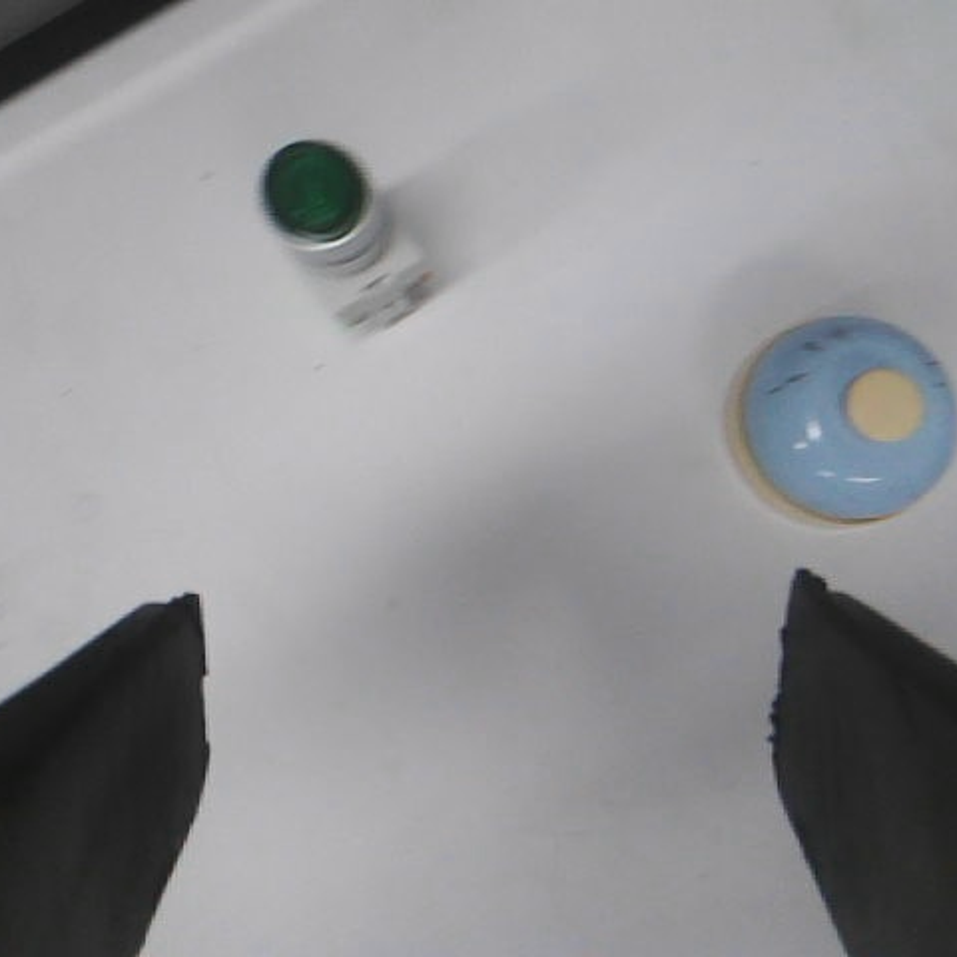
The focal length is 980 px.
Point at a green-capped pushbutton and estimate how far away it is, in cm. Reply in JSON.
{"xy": [316, 188], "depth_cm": 22.8}
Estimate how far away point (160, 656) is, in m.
0.10
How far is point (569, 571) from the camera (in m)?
0.30
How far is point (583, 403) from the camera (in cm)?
30.0
